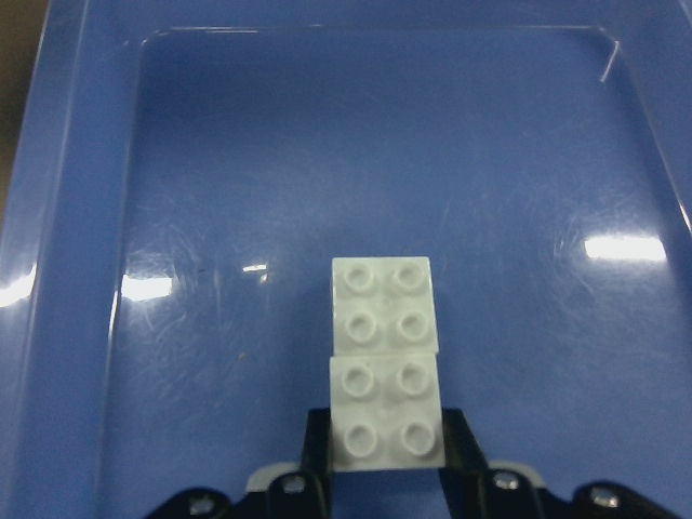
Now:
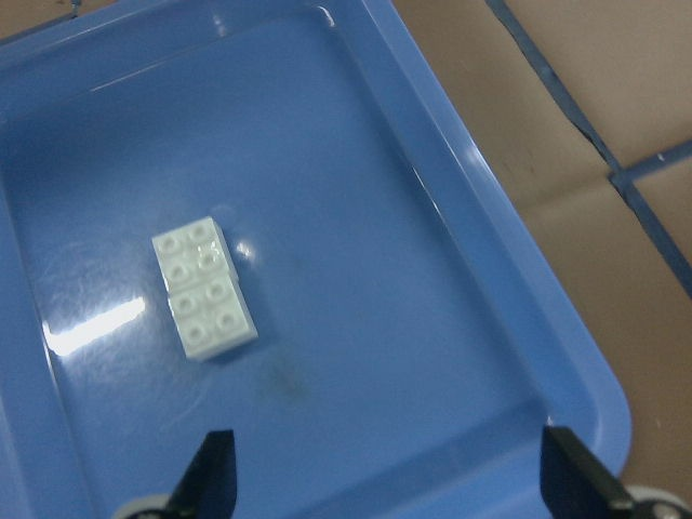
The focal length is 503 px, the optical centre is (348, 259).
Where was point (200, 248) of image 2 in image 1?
[404, 300]
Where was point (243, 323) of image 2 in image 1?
[438, 449]
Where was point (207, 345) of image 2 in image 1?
[372, 463]
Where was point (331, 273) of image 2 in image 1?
[568, 405]
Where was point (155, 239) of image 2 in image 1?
[338, 260]
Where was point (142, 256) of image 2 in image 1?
[294, 273]
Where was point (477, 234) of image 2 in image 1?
out of view
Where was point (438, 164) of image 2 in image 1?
out of view
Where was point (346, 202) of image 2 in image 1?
[610, 306]
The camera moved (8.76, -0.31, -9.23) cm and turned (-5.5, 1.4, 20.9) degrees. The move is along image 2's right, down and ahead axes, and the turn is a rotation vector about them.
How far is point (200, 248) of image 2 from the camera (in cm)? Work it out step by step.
In image 1: (404, 300)
Lens distortion: small
Corrected for the turn = (404, 300) rotated by (5.5, -1.4, -20.9) degrees = (394, 232)
Shift in x = 394 - 200 = 194 px
Pixels from centre = 394 - 348 = 46 px
Depth = (focal length × move right - pixels from centre × move ahead) / shift = (503 × 8.76 - 46 × (-9.23)) / 194 = (4406.28 - (-424.58)) / 194 = 4830.86 / 194 = 24.9 cm
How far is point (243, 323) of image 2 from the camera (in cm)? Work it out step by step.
In image 1: (438, 449)
Lens distortion: small
Corrected for the turn = (438, 449) rotated by (5.5, -1.4, -20.9) degrees = (475, 355)
Shift in x = 475 - 243 = 232 px
Pixels from centre = 475 - 348 = 127 px
Depth = (focal length × move right - pixels from centre × move ahead) / shift = (503 × 8.76 - 127 × (-9.23)) / 232 = (4406.28 - (-1172.21)) / 232 = 5578.49 / 232 = 24.0 cm
